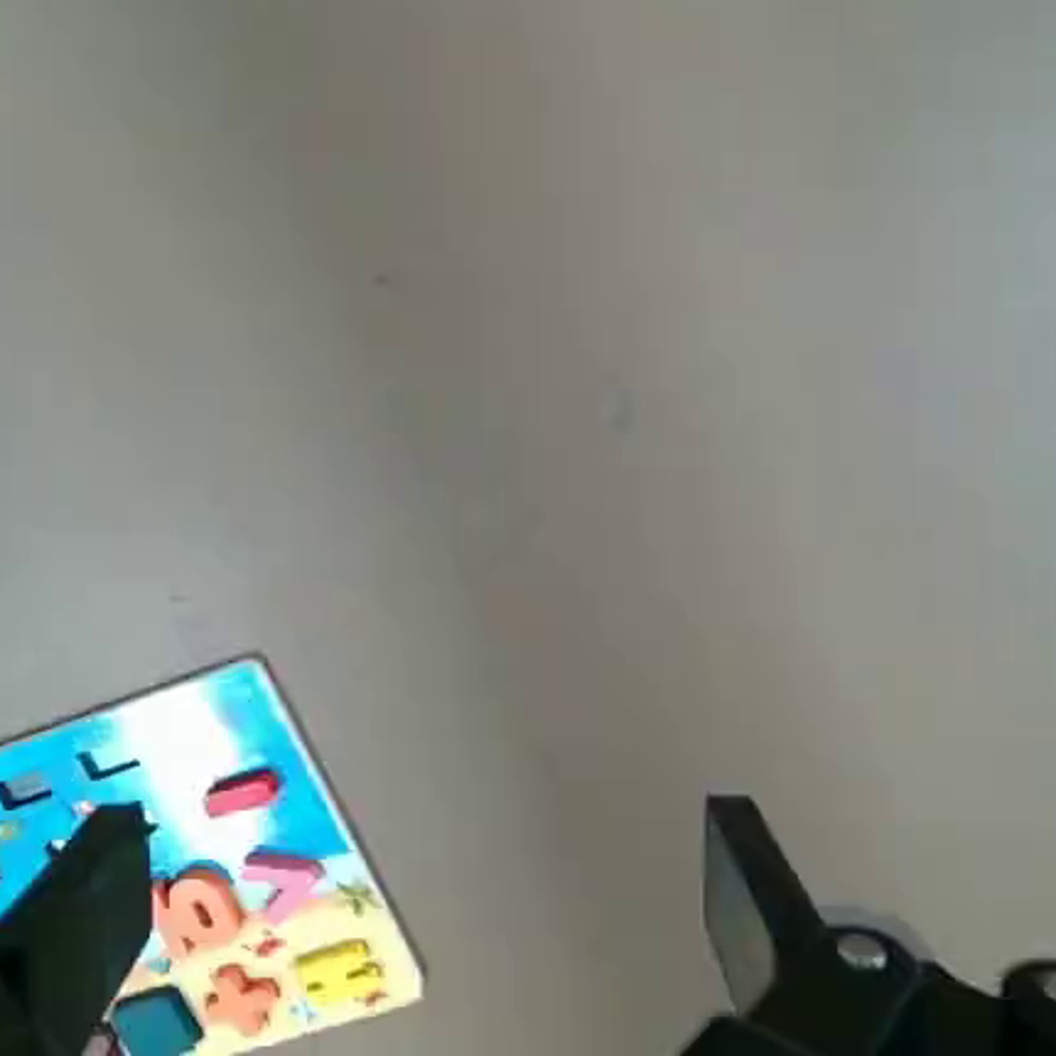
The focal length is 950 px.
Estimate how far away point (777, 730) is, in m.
0.384
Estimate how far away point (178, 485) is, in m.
0.375
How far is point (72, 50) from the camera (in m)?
0.333
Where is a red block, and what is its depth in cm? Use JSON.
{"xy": [256, 787], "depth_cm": 40.6}
